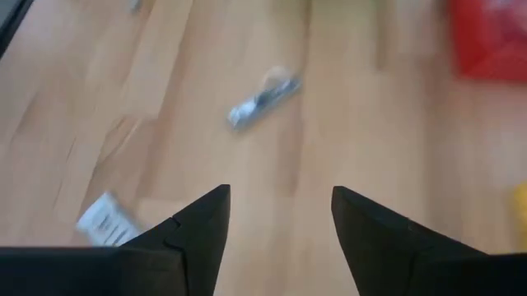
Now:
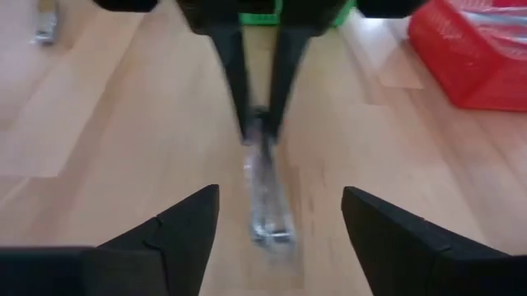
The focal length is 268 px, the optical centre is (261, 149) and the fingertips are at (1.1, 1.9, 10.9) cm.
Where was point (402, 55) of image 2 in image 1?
[431, 18]
